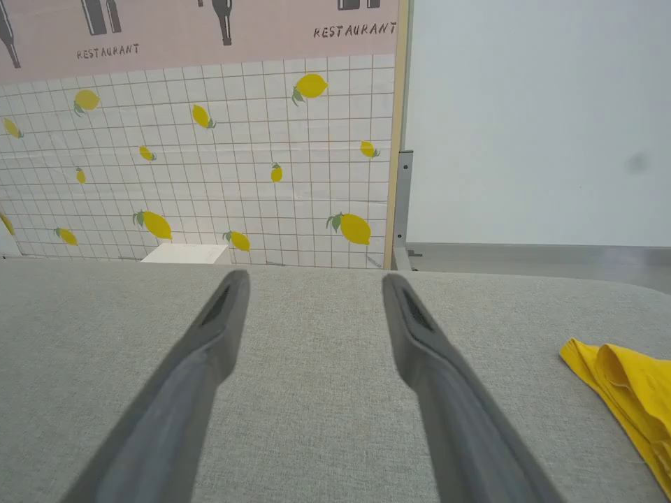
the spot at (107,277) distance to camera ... 17 inches
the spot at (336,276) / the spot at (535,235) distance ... 35 inches
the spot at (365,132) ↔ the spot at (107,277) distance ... 25 inches
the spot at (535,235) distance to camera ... 43 inches
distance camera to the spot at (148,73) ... 31 inches
